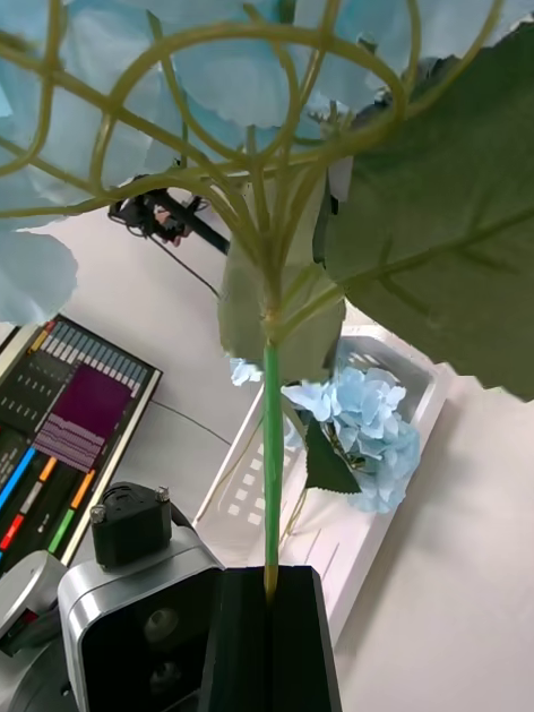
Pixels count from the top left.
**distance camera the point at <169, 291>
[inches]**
79 inches or so.

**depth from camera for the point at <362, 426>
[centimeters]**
It's about 42 centimeters away.

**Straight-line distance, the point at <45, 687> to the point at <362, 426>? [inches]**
About 12 inches apart.

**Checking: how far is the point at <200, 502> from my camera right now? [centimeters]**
Estimated at 215 centimeters.

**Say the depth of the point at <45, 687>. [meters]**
Around 0.17 meters.

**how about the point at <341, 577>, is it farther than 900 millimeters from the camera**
No.

